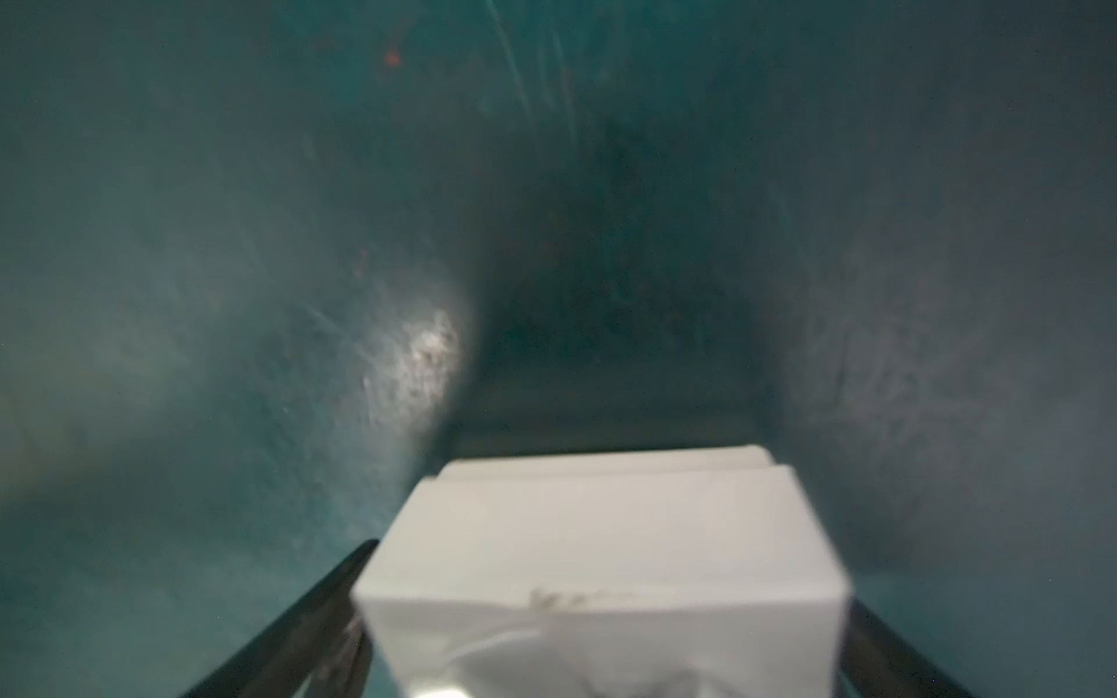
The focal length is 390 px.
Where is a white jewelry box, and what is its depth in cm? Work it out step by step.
Pixel: (604, 544)
Edge pixels: (363, 572), (845, 572)
Size in pixels = 845 − 363 = 482 px
Physical size ≈ 8.0 cm
Distance = focal length × physical size / size in pixels = 390 × 8.0 / 482 = 6.5 cm
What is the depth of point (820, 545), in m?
0.064
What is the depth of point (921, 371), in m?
0.074
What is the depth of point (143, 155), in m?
0.075
